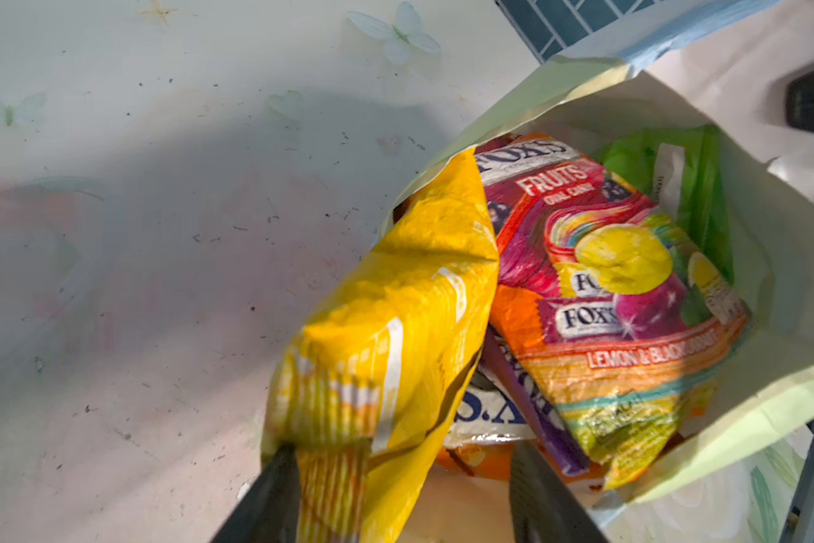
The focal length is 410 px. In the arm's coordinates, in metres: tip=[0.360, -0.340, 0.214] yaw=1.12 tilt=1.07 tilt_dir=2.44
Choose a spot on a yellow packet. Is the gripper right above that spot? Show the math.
Yellow packet: at (403, 318)
Going straight down, the gripper lands at: (259, 484)
Error right in the image ≈ -0.006 m (measured parallel to the ground, though from here the point appears right of the landing spot)
Error up in the image ≈ 0.025 m
Image right, in the arm's axes = (cos(yaw), sin(yaw)) = (cos(1.12), sin(1.12)) = (0.436, 0.900)
Image up, in the arm's axes = (-sin(yaw), cos(yaw)) = (-0.900, 0.436)
Move = error right × image right + error up × image up = -0.006 × (0.436, 0.900) + 0.025 × (-0.900, 0.436) = (-0.025, 0.005) m
Goal = tip + move = (0.360, -0.340) + (-0.025, 0.005) = (0.335, -0.335) m
Distance to move = √((-0.025)² + 0.005²) = 0.025 m
Lined up (within 0.02 m)? 0.025 ≥ 0.02, so no
